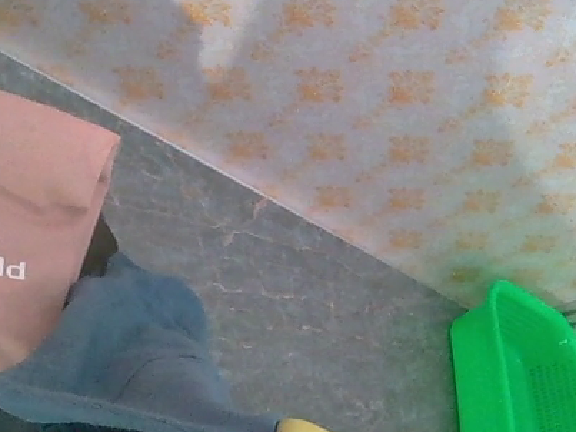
depth of the spot at [169, 32]: 21 inches
the spot at [117, 122] depth estimate: 24 inches
Euclidean the spot at [169, 32]–the spot at [266, 289]: 12 inches
3D distance between the spot at [223, 159] and the spot at [365, 338]: 11 inches
estimated depth of the spot at [365, 338]: 29 inches
depth reading for the spot at [130, 67]: 23 inches
deeper of the spot at [356, 202] and the spot at [266, 289]: The spot at [356, 202]
